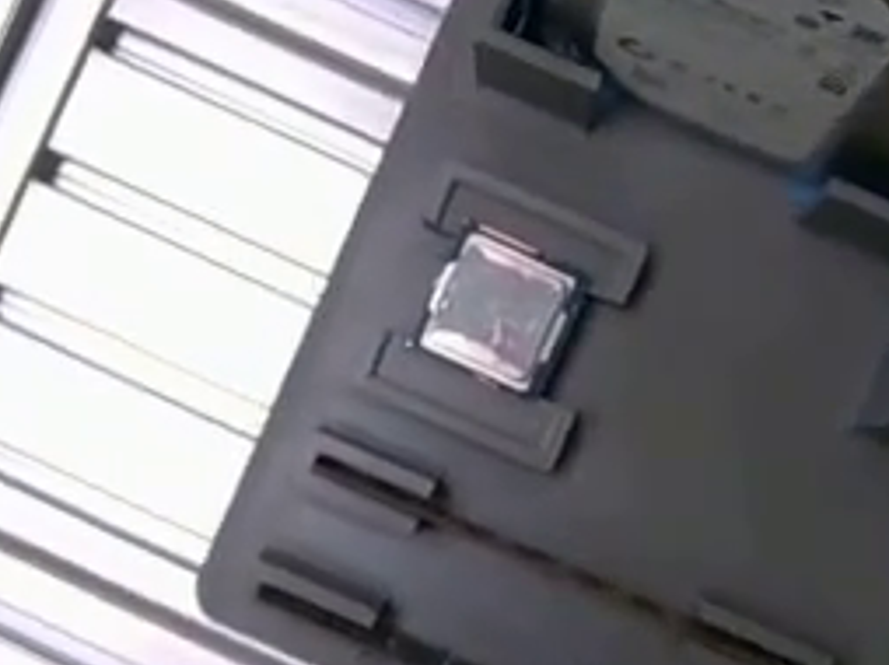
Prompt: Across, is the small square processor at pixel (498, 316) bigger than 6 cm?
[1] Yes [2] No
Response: 2

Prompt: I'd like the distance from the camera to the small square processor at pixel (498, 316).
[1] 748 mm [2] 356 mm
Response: 2

